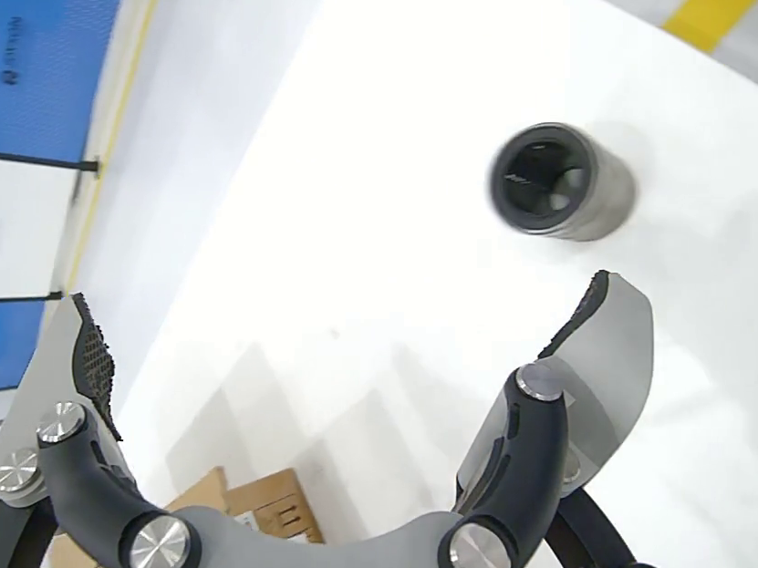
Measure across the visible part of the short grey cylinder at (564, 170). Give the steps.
True size ≈ 4.8 cm
Endpoints: (555, 236), (571, 126)
Size in pixels = √((571 - 555)² + (236 - 126)²) = 111 px
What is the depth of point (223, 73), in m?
1.94
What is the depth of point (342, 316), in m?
0.38
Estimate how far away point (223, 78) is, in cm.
193.9
